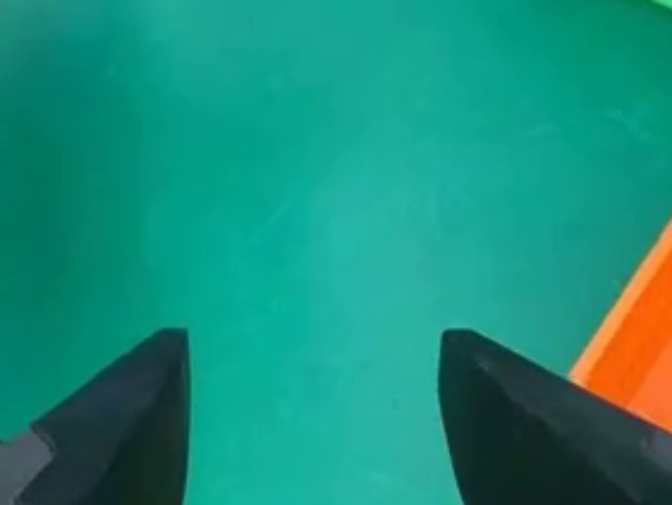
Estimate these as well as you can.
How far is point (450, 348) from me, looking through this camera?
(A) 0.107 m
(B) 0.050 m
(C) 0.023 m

A

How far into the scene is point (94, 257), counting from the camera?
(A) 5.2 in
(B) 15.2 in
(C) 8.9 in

B

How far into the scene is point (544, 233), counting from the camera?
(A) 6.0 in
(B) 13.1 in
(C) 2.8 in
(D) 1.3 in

B

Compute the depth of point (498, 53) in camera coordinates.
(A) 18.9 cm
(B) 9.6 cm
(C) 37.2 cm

C

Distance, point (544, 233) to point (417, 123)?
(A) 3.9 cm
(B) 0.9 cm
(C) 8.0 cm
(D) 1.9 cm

C

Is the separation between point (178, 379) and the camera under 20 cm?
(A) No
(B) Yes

B

